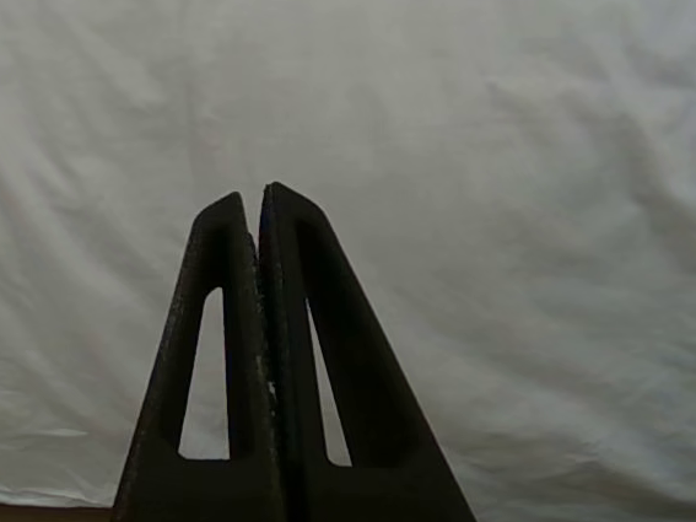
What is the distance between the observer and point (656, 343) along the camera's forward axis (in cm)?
52.9

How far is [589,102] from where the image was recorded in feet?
1.560

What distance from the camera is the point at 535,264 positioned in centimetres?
50.3

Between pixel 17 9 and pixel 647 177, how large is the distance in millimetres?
372

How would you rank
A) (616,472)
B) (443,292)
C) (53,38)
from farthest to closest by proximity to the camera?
(616,472) > (443,292) > (53,38)

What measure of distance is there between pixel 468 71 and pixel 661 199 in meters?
0.130

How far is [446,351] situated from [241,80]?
0.688ft

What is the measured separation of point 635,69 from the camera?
476 millimetres

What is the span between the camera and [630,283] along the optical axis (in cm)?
51.2

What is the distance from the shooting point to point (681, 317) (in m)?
0.521

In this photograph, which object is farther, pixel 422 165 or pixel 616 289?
pixel 616 289

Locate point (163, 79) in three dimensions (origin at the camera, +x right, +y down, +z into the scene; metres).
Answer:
(-0.107, -0.106, 0.458)

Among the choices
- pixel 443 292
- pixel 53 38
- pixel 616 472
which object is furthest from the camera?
pixel 616 472

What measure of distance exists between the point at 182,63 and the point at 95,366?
204 mm

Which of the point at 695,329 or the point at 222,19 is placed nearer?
the point at 222,19

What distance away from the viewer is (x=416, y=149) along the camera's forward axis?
0.473 meters

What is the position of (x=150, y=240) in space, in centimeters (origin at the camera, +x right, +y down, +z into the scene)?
(-12.1, -1.3, 48.2)

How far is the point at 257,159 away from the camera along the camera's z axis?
0.472m

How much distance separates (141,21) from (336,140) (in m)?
0.133

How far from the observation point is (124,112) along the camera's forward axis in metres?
0.459

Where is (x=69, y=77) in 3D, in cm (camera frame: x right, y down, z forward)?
(-16.2, -10.8, 45.1)

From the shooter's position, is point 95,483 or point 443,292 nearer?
point 443,292

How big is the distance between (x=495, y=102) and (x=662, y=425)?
9.29 inches
